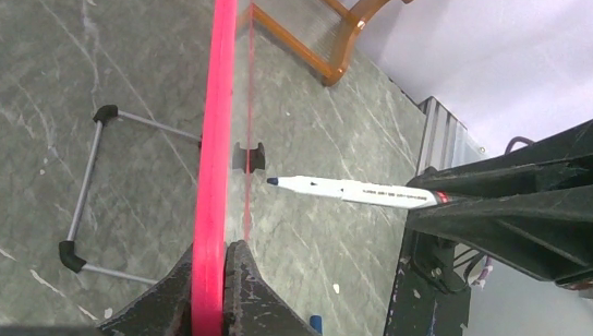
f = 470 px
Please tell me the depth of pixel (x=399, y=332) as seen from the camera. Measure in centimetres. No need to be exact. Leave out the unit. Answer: 52
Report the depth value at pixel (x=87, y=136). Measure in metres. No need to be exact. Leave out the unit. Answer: 0.39
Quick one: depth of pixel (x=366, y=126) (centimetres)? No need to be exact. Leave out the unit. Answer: 69
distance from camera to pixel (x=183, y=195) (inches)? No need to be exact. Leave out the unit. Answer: 17
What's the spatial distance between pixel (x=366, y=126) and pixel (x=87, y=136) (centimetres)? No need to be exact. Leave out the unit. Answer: 41
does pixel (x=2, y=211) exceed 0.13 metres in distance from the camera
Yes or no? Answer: Yes.
